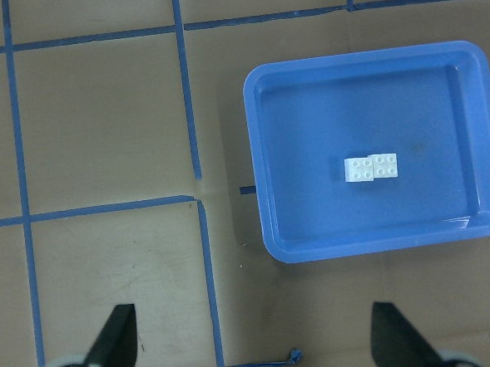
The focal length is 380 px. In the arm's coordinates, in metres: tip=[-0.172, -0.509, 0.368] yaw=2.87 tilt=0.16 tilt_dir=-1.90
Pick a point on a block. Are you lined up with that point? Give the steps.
Block: pixel (359, 168)
Where the gripper would land: (233, 224)
Error right in the picture ≈ 0.170 m
Error up in the picture ≈ 0.075 m
Picture right, in the arm's axes = (cos(yaw), sin(yaw)) = (cos(2.87), sin(2.87)) = (-0.963, 0.268)
Picture up, in the arm's axes = (-sin(yaw), cos(yaw)) = (-0.268, -0.963)
Move = error right × picture right + error up × picture up = 0.170 × (-0.963, 0.268) + 0.075 × (-0.268, -0.963) = (-0.184, -0.027) m
New position = tip + move = (-0.172, -0.509) + (-0.184, -0.027) = (-0.356, -0.536) m
Length of the move = √((-0.184)² + (-0.027)²) = 0.186 m
Lined up (within 0.02 m)? 0.186 ≥ 0.02, so no
